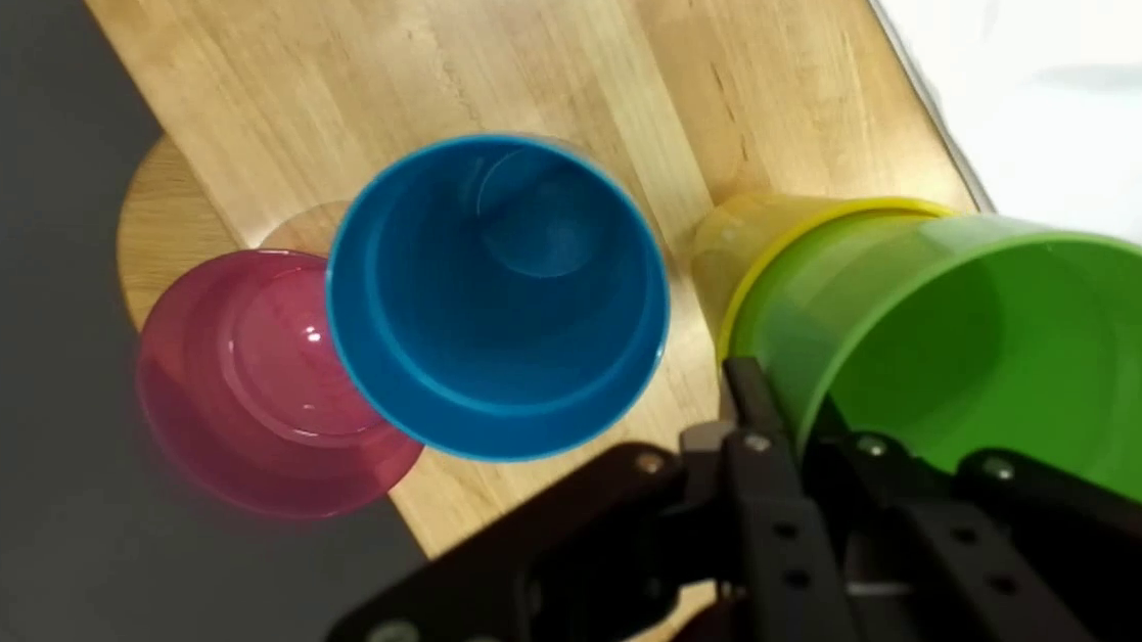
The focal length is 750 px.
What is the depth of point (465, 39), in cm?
31.6
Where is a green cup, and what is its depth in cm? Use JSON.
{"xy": [991, 331], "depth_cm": 21.4}
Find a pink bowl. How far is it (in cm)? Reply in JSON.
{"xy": [264, 423], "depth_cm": 35.9}
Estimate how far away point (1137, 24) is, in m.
0.32
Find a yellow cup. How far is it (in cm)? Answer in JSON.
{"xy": [741, 258], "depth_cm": 20.9}
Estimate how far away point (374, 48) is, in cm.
31.6
